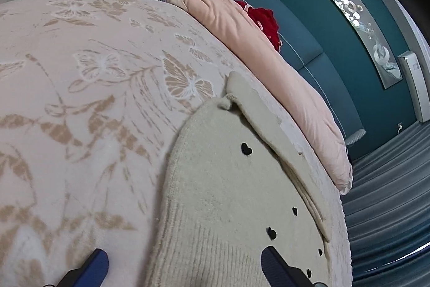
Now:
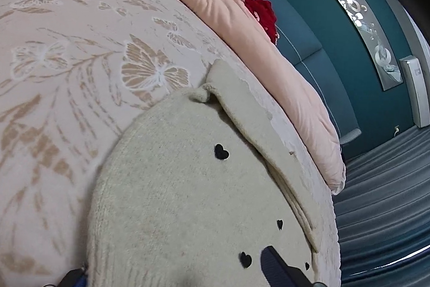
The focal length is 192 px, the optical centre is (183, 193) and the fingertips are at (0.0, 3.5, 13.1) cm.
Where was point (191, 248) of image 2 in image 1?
[234, 217]
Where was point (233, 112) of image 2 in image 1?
[251, 117]
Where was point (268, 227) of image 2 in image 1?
[285, 212]
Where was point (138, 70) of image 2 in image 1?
[177, 83]
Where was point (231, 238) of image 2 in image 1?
[260, 216]
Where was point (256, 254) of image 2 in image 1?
[279, 230]
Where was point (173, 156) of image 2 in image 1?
[215, 150]
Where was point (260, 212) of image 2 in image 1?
[279, 200]
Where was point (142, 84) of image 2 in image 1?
[182, 94]
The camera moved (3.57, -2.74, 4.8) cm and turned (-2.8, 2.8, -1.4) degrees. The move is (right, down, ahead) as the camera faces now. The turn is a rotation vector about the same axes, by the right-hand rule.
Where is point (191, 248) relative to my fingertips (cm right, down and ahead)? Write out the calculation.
Match in image 1: (234, 217)
Lens distortion: small
With the camera's turn undone = (234, 217) rotated by (2.8, -2.8, 1.4) degrees = (223, 208)
Parallax in y = 208 − 248 = -40 px
Pixels from centre = 208 − 193 = 15 px
Depth = (focal length × move down − pixels from centre × move ahead) / parallax = (192 × (-2.74) − 15 × 4.8) / (-40) = (-526.08 − 72) / (-40) = -598.08 / (-40) = 15.0 cm
Right of the camera = (x − centre x) × depth / focal length = (191 − 183) × 15.0 / 192 = 0.6 cm
Down from the camera = (y − centre y) × depth / focal length = (248 − 193) × 15.0 / 192 = 4.3 cm
Offset = (right, down, depth) − fingertips = (0.6, 4.3, 15.0) − (0.0, 3.5, 13.1) = (0.6, 0.8, 1.9) cm
Between the fingers? no
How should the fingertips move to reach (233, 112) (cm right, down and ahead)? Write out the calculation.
Match in image 1: (251, 117)
Lens distortion: too large to triangulate
Depth by eye ≈ 26.4 cm
Right of the camera ≈ 7.5 cm
Down from the camera ≈ -12.2 cm
Offset = (right, down, depth) − fingertips = (7.5, -12.2, 26.4) − (0.0, 3.5, 13.1) = (7.5, -15.7, 13.3) cm
Between the fingers? no
